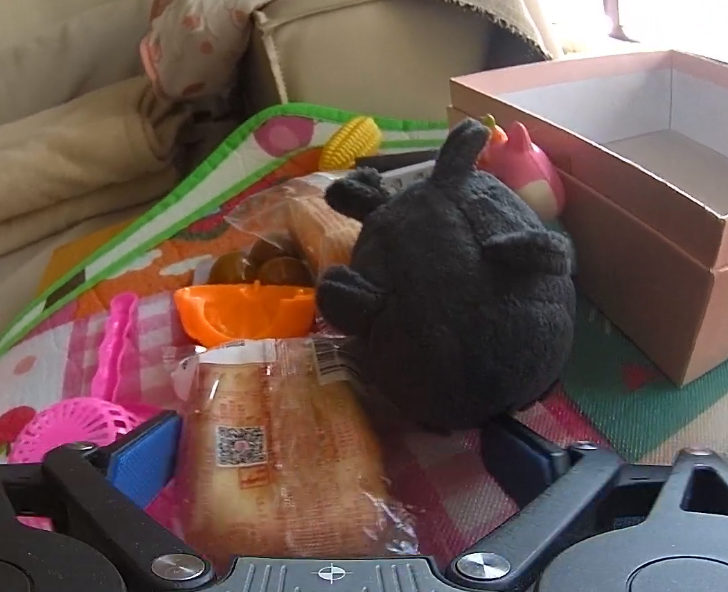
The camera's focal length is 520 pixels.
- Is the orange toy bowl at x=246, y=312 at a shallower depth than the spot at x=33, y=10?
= Yes
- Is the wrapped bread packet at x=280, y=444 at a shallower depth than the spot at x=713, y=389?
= Yes
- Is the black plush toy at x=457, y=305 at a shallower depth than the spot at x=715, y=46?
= Yes
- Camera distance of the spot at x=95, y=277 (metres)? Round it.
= 0.30
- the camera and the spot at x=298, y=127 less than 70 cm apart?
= Yes
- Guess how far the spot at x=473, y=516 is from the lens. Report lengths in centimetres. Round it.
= 14
